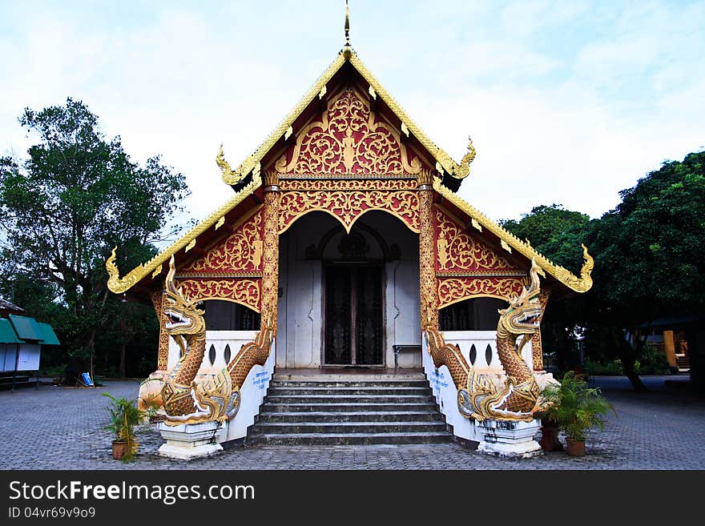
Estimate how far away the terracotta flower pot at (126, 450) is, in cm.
580.9
